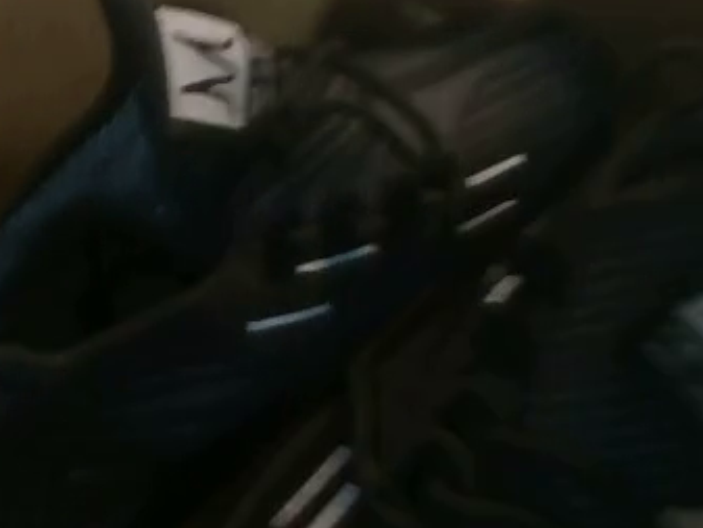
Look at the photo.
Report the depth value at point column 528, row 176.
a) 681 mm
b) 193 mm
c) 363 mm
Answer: c
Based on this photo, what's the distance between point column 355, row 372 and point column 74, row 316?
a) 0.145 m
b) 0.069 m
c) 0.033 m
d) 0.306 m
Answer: b
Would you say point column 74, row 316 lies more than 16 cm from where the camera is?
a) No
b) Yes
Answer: b
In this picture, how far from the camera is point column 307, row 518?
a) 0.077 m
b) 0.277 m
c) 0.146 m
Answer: b
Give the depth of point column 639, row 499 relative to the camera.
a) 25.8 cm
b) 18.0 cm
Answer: a
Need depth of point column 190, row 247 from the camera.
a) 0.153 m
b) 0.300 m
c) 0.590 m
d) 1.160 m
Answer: b
